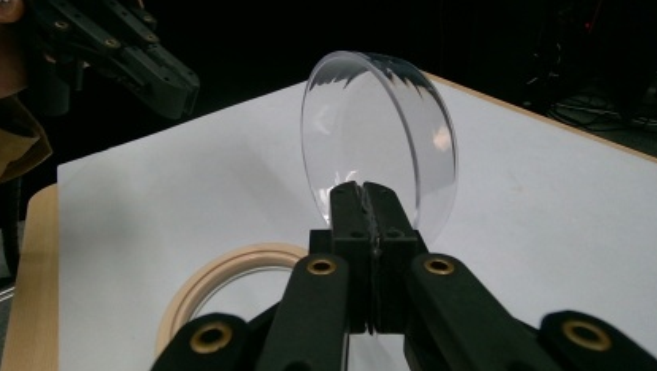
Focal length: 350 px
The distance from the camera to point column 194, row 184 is 37.0 centimeters.
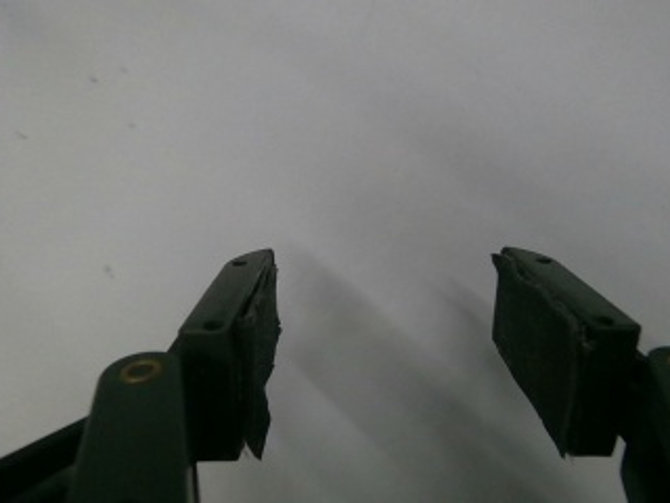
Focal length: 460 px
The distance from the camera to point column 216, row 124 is 13.7 centimeters.
